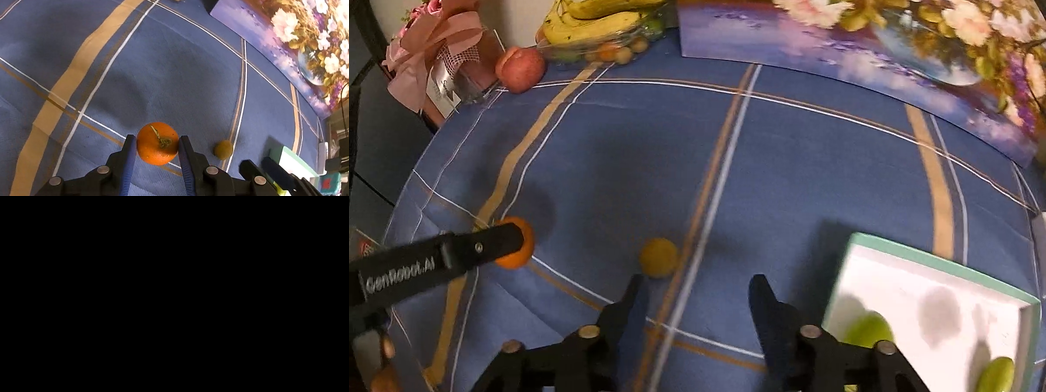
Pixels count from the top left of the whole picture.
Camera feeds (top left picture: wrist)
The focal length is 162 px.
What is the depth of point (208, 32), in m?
0.270
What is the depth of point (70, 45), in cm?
18.1
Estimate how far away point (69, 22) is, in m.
0.192
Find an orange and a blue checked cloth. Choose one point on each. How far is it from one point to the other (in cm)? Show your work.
Orange: at (157, 143), depth ≈ 11.7 cm
Blue checked cloth: at (47, 58), depth ≈ 16.6 cm
Difference across the image ≈ 15.9 cm
Depth difference = 16.6 - 11.7 = 4.9 cm
Distance = sqrt(difference across the image^2 + depth difference^2) = sqrt(15.9^2 + 4.9^2) = 16.6 cm
